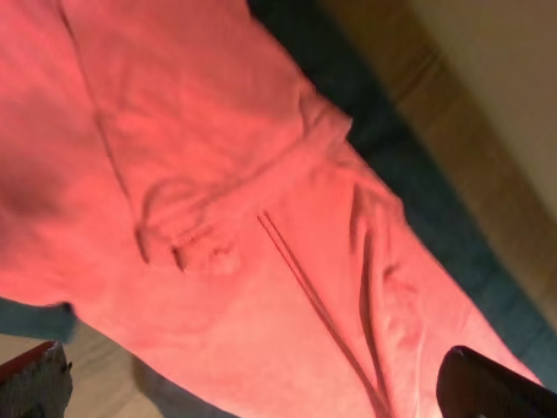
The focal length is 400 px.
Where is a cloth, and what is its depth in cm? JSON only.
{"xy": [114, 166], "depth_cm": 22.3}
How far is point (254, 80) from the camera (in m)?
0.253
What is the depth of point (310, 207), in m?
0.253
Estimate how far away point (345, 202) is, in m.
0.260
